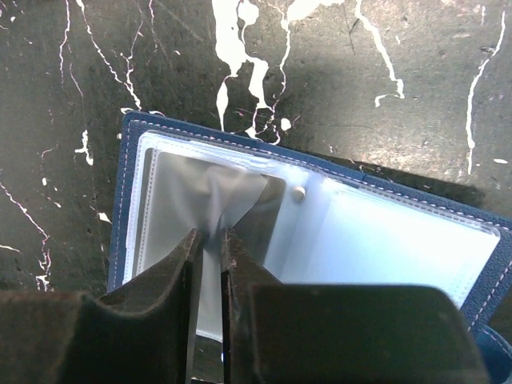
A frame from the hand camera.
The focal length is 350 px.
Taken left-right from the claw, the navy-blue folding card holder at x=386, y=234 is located 2.8 inches to the right.
